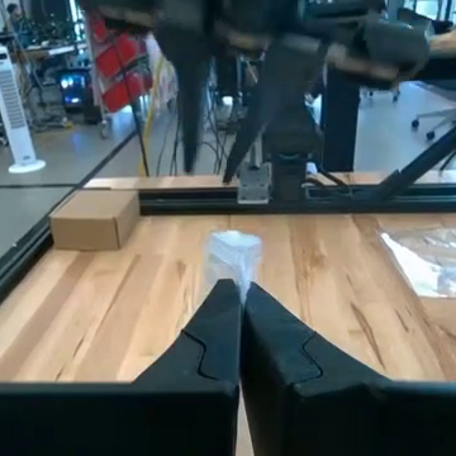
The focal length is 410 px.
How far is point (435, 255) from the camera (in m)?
0.526
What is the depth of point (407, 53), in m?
0.205
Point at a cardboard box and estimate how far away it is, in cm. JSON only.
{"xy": [93, 222], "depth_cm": 58.7}
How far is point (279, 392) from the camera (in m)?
0.063
